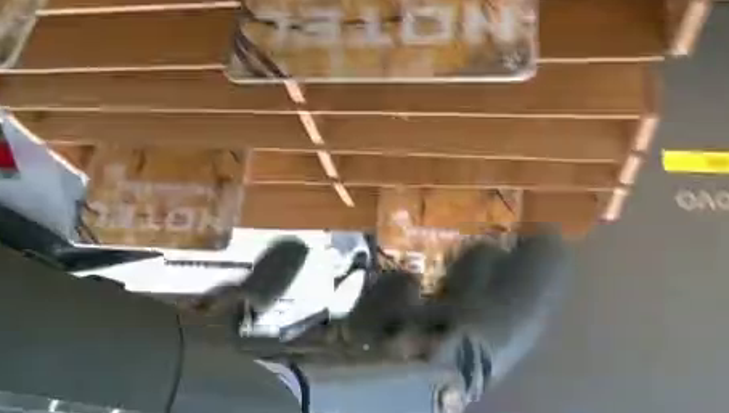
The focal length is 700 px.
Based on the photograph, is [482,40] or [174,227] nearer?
[482,40]

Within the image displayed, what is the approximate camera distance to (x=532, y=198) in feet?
0.890

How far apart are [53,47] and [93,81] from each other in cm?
2.2

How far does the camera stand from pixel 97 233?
257 mm

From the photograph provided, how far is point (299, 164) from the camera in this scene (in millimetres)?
267

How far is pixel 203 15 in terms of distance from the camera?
0.648ft

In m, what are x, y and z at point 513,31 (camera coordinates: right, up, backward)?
(0.025, 0.030, -0.115)

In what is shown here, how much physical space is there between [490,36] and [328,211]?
182mm

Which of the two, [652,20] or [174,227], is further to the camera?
[174,227]

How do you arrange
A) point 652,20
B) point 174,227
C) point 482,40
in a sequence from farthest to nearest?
point 174,227
point 652,20
point 482,40

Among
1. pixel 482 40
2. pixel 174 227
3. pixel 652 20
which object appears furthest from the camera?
pixel 174 227

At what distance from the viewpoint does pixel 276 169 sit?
0.269 metres

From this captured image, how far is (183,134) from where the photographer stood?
24.4 centimetres

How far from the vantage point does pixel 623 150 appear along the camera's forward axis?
0.217m

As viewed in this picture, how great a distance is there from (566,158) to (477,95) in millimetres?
40

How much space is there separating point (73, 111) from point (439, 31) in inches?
6.97

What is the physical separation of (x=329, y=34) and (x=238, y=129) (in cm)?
12.3

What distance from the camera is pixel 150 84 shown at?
22.5 cm

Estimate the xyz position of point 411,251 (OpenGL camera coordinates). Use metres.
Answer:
(0.019, -0.018, -0.277)

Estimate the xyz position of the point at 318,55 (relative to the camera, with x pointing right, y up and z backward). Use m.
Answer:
(-0.008, 0.027, -0.121)

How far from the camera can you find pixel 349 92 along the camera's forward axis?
0.211 m

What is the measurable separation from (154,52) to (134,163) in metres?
0.081
